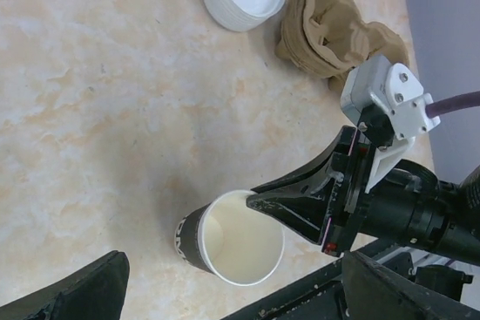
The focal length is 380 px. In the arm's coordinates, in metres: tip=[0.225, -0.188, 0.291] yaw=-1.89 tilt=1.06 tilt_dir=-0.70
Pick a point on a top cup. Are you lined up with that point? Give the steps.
Top cup: at (228, 17)
Spot straight below the gripper: (83, 245)
Gap right in the picture ≈ 0.147 m
Gap up in the picture ≈ 0.271 m
Picture right, in the arm's axes = (cos(yaw), sin(yaw)) = (cos(-1.89), sin(-1.89)) = (-0.314, -0.949)
Picture up, in the arm's axes = (-sin(yaw), cos(yaw)) = (0.949, -0.314)
Move = gap right × picture right + gap up × picture up = 0.147 × (-0.314, -0.949) + 0.271 × (0.949, -0.314) = (0.211, -0.225) m
Target = tip + move = (0.225, -0.188) + (0.211, -0.225) = (0.436, -0.413) m
Distance to move = √(0.211² + (-0.225)²) = 0.308 m
Lined up (within 0.02 m)? 0.308 ≥ 0.02, so no
